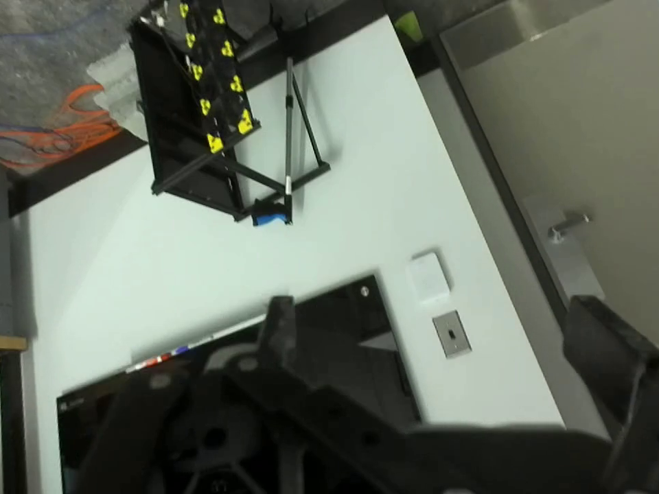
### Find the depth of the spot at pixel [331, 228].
Roughly 164 centimetres from the viewpoint.

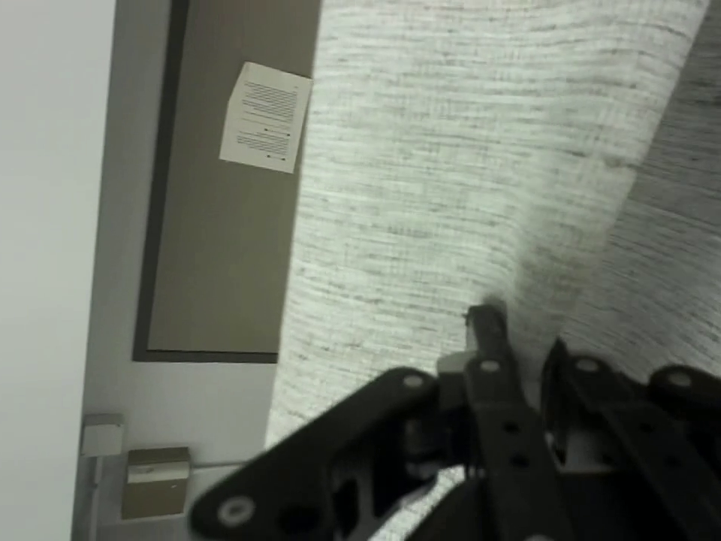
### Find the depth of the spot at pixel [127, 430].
Roughly 193 centimetres from the viewpoint.

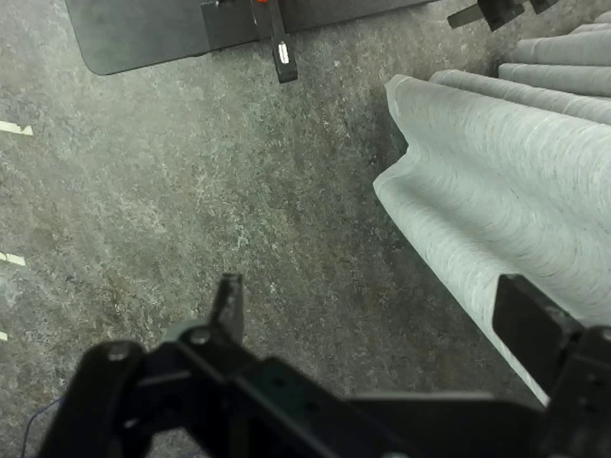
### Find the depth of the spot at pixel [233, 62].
Roughly 135 centimetres from the viewpoint.

